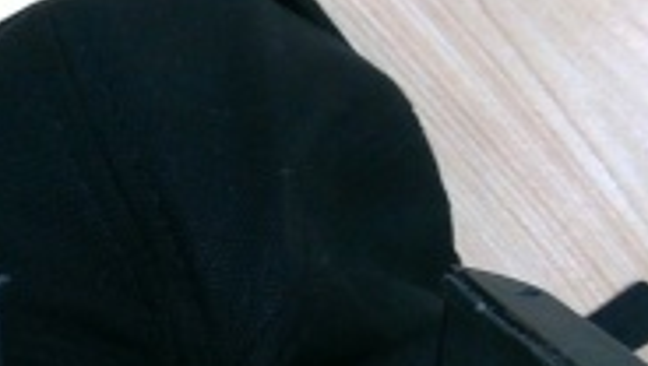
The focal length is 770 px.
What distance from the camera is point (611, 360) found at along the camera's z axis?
0.082 m

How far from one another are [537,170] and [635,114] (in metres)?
0.038

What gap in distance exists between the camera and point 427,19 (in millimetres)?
251

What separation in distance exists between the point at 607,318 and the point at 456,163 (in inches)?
2.61

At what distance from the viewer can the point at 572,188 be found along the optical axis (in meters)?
0.257

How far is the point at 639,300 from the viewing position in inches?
10.12

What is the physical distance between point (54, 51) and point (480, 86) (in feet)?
0.494

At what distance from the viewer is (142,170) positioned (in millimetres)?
128

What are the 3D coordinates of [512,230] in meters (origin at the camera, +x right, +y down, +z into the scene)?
(0.055, 0.015, 0.248)

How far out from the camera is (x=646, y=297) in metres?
0.258

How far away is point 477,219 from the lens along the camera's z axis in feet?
0.802

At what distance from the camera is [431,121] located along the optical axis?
9.67 inches

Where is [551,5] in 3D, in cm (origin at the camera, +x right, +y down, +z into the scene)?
(6.8, -5.4, 26.5)

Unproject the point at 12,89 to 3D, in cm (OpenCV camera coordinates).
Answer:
(-5.7, -1.8, 13.5)

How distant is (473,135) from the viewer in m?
0.249

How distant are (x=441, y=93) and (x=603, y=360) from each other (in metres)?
0.173
